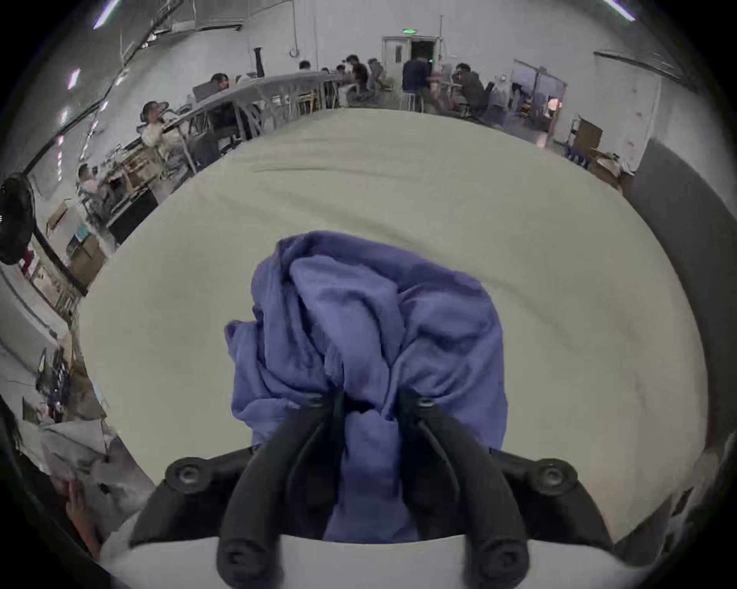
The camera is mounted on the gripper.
### Depth of the crumpled blue shirt @ (367,318) from the viewer? Answer in a sentence.
The camera is 10 cm from the crumpled blue shirt @ (367,318).

### Pixel (274,333) nearer to the lens than pixel (526,442)? Yes or no?
Yes.

